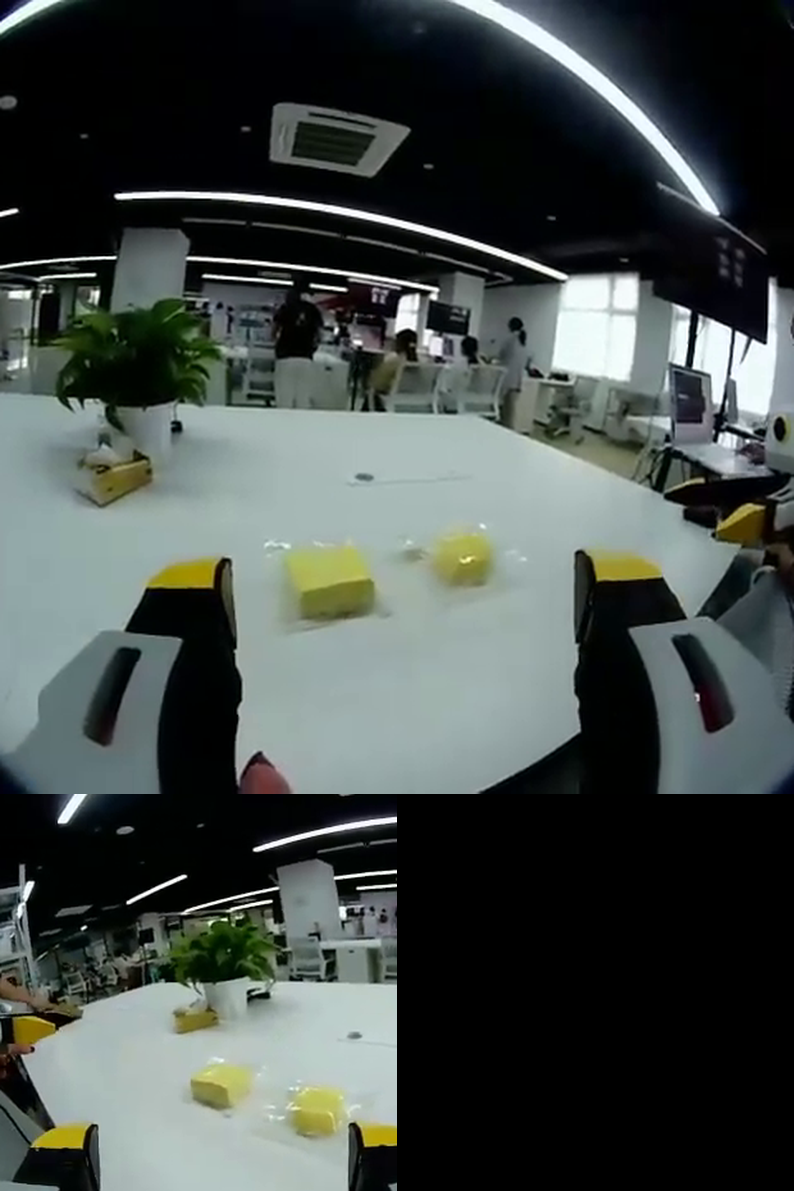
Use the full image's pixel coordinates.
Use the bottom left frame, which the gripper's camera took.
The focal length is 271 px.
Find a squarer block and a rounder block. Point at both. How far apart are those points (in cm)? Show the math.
Squarer block: pixel (222, 1084), depth ≈ 42.9 cm
Rounder block: pixel (319, 1111), depth ≈ 32.7 cm
Gap in the image plane ≈ 13.1 cm
Depth gap = 42.9 - 32.7 = 10.2 cm
Total distance = sqrt(gap in the image plane^2 + depth gap^2) = sqrt(13.1^2 + 10.2^2) = 16.6 cm
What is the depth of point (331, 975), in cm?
335.0
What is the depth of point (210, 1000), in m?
0.89
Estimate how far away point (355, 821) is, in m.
2.86
